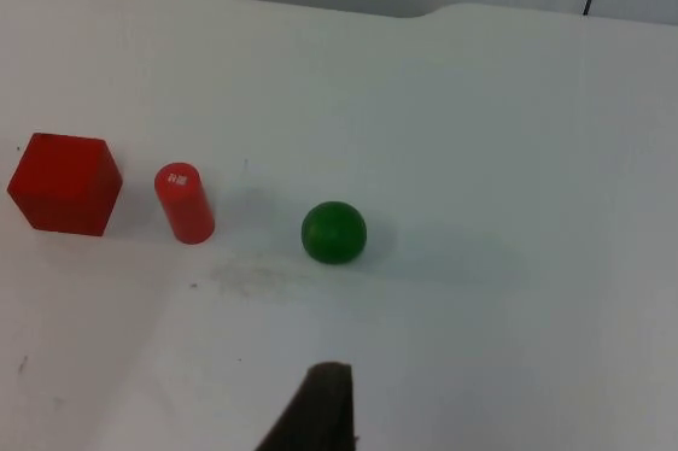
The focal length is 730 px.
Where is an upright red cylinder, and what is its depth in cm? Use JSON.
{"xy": [182, 204], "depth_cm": 47.7}
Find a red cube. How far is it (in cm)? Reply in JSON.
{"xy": [65, 183], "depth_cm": 48.4}
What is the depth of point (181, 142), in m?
0.569
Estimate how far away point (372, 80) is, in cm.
61.1
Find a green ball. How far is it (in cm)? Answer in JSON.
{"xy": [332, 232], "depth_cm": 48.7}
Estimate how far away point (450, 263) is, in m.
0.516
